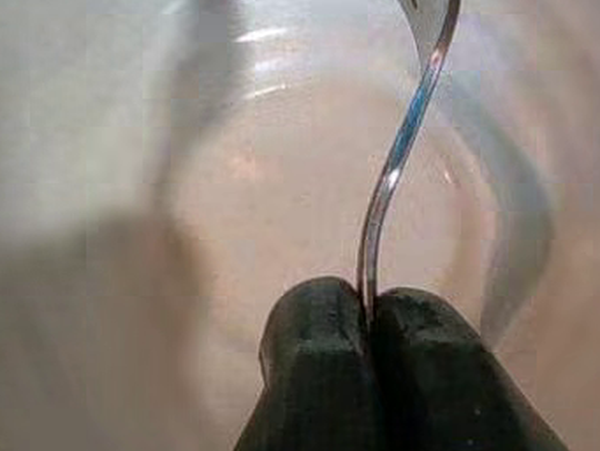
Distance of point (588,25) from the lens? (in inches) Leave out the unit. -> 5.0
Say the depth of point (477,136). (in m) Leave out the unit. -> 0.150
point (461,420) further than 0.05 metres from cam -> yes
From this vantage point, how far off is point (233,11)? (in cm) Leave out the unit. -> 14.5
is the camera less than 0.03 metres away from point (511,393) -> no
